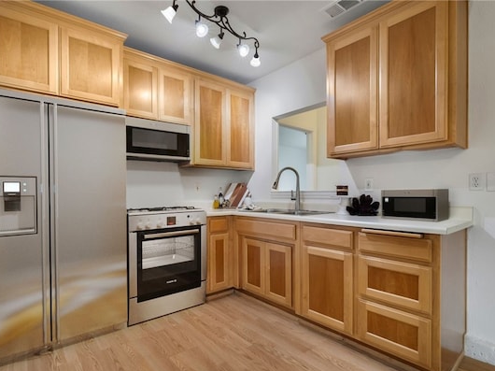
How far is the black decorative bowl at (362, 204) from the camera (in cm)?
230.9
